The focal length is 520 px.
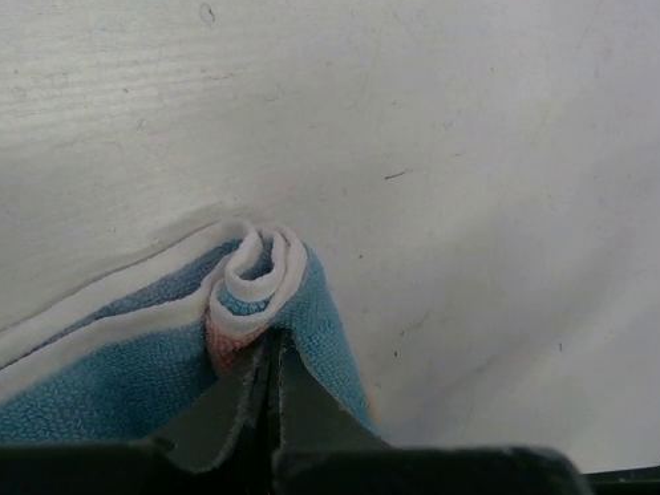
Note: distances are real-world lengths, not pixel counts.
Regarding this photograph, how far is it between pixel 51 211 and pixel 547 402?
23.9cm

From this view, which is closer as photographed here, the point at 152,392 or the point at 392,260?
the point at 152,392

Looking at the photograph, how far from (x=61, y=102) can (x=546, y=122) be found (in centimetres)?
19.8

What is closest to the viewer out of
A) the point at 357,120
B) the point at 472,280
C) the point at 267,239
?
the point at 267,239

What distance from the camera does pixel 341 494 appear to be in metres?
0.032

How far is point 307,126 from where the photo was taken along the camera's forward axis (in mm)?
162

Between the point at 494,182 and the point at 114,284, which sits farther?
the point at 494,182

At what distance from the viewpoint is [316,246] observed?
169 mm

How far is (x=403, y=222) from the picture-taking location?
0.190 meters

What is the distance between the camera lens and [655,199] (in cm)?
30.2

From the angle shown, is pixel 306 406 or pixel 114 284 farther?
pixel 114 284

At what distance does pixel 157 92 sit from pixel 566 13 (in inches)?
7.54

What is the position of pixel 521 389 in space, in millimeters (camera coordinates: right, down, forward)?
(89, 67, 246)

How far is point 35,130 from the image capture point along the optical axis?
11.9 centimetres

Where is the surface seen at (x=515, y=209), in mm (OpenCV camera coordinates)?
(80, -17, 228)

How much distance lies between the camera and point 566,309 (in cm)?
26.0

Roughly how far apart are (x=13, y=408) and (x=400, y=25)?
0.536 ft

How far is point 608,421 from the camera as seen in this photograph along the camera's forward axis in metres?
0.300

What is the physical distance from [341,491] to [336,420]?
5.4 centimetres

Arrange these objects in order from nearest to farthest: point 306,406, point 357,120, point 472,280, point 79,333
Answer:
point 306,406, point 79,333, point 357,120, point 472,280

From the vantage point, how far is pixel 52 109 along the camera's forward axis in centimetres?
12.0

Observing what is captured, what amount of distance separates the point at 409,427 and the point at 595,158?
6.41 inches

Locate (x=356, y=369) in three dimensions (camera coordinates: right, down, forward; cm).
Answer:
(0.8, 4.0, 16.9)
